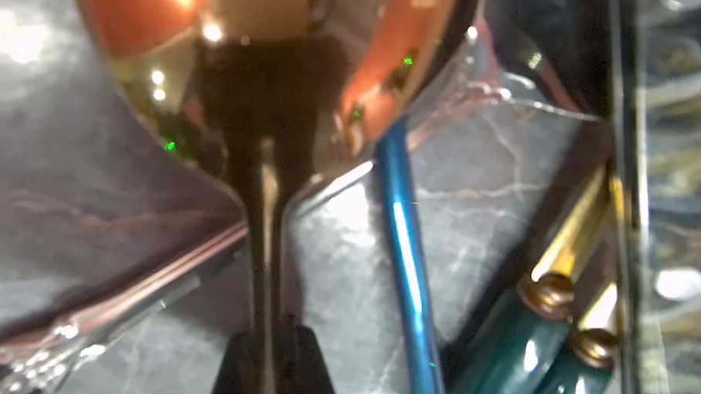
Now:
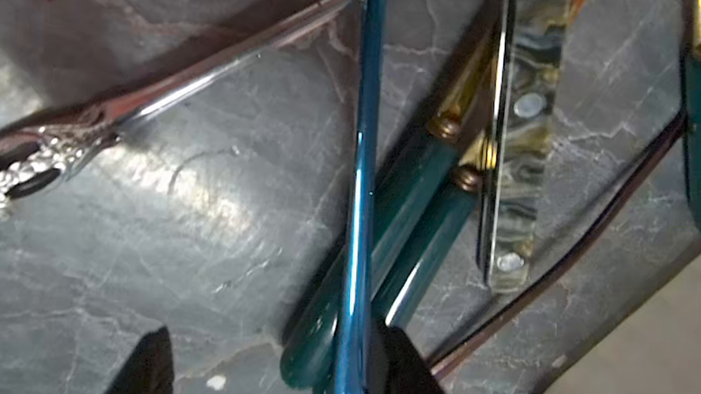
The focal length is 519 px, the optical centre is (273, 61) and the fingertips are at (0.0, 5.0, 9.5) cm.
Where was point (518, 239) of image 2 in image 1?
out of view
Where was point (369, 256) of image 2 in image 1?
out of view
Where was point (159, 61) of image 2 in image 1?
[131, 257]
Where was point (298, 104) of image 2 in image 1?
[328, 274]
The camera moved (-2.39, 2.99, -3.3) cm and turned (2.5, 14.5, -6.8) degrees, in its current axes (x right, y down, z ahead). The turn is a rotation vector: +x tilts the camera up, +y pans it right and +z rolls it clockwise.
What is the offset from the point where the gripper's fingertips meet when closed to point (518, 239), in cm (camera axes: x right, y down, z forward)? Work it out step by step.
Same point in image 1: out of view, so can't triangulate
Depth by eye ≈ 13.6 cm
Right of the camera ≈ 6.4 cm
Down from the camera ≈ 4.4 cm
Offset = (right, down, depth) - fingertips = (6.4, 4.4, 13.6) - (0.0, 5.0, 9.5) = (6.4, -0.6, 4.1) cm
Between the fingers? no
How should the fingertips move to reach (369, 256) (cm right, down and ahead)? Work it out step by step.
Same point in image 1: out of view, so can't triangulate
Depth by eye ≈ 13.2 cm
Right of the camera ≈ 2.5 cm
Down from the camera ≈ 4.6 cm
Offset = (right, down, depth) - fingertips = (2.5, 4.6, 13.2) - (0.0, 5.0, 9.5) = (2.5, -0.4, 3.7) cm
Between the fingers? no
